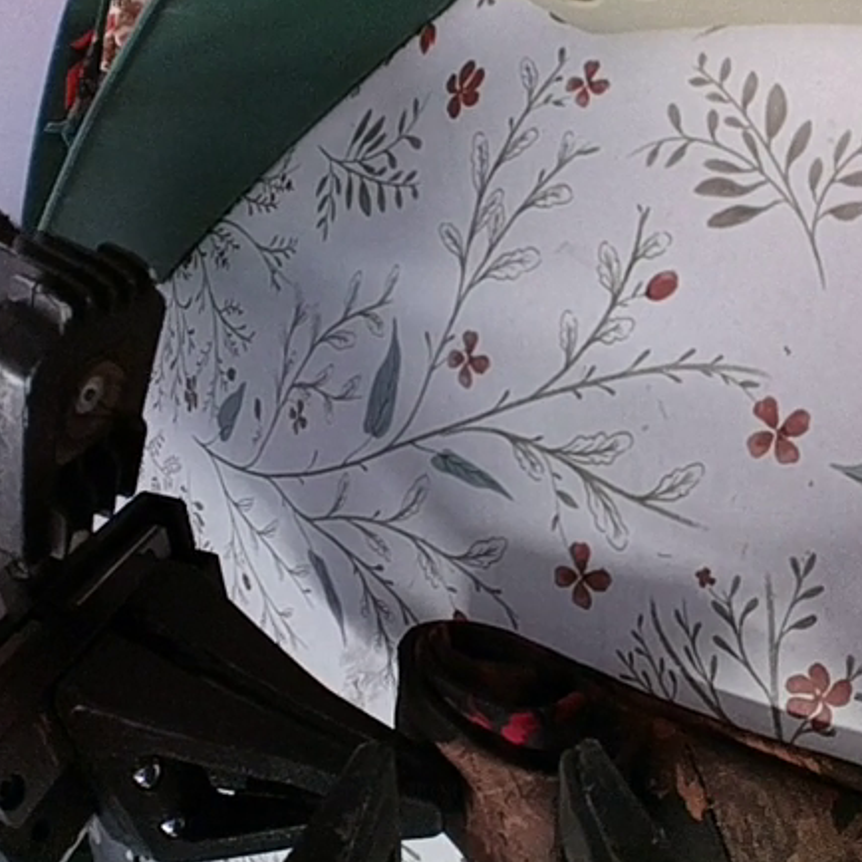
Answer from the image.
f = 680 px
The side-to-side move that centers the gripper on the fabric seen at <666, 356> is 39 mm right.
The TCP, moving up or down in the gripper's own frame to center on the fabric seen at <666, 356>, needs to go 43 mm up.
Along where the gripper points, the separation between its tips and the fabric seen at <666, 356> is 63 mm.
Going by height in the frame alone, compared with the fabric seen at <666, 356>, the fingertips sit lower.
